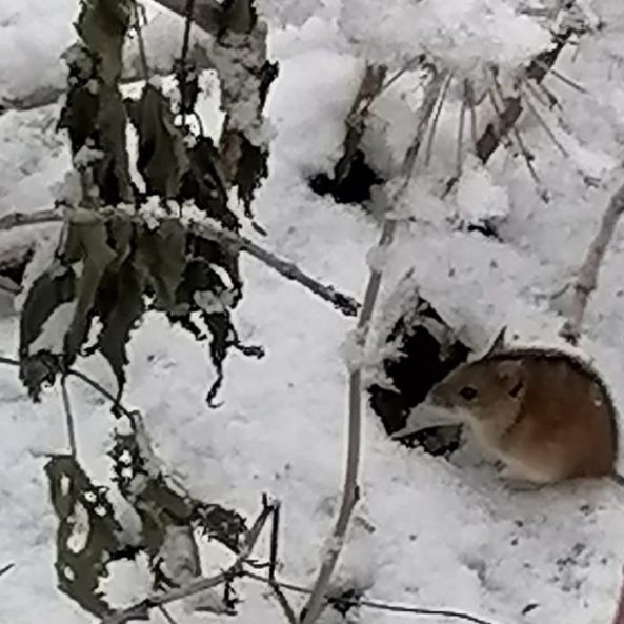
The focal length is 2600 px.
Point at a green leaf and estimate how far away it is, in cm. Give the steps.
Pixel: (167, 510)
Opposite edges: (116, 433), (199, 572)
Apparent size = √((199 - 116)² + (572 - 433)²) = 162 px
True size ≈ 6.5 cm
Depth = focal length × true size / apparent size = 2600 × 6.5 / 162 = 104.3 cm
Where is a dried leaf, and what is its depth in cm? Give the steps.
Pixel: (82, 534)
Opposite edges: (69, 456), (95, 615)
Apparent size = √((95 - 69)² + (615 - 456)²) = 161 px
True size ≈ 6.2 cm
Depth = focal length × true size / apparent size = 2600 × 6.2 / 161 = 100.1 cm
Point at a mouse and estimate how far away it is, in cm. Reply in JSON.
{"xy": [542, 417], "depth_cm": 116.9}
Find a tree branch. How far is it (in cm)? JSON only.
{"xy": [404, 608], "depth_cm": 109.0}
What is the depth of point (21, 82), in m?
1.22
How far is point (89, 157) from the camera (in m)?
0.97
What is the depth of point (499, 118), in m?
1.19
